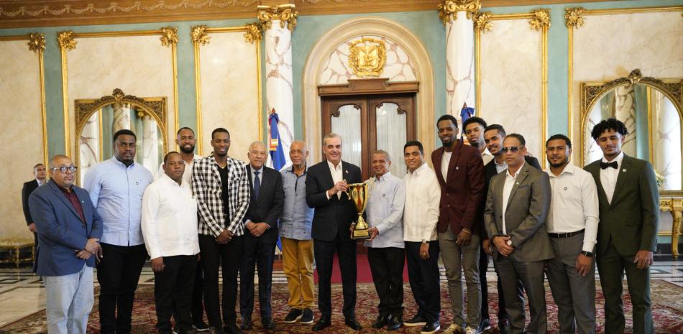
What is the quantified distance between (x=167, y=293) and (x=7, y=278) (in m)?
4.52

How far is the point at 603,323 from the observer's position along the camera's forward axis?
161 inches

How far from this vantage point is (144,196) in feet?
12.1

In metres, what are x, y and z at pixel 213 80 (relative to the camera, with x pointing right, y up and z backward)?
(-2.10, 1.43, -7.81)

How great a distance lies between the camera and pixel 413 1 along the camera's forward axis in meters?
7.62

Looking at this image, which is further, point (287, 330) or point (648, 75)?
point (648, 75)

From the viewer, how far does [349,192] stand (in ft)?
13.1

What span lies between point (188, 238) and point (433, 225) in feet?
6.36

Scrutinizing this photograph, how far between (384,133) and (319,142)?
1123 mm

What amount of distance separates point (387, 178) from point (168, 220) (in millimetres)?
1784

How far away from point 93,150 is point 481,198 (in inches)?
277

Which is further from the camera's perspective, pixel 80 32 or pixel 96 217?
pixel 80 32

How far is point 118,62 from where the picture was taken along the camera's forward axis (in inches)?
311

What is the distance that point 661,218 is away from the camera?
7.31m

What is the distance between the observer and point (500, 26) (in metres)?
7.50

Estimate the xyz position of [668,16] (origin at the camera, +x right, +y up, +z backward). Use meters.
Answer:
(5.02, 2.30, -7.31)

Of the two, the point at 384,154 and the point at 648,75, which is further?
the point at 648,75

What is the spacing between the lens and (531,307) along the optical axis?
11.3 feet

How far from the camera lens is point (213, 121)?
7832 mm

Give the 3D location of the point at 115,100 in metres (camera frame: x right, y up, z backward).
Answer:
(-3.74, 1.11, -7.89)

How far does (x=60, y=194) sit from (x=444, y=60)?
19.4 ft
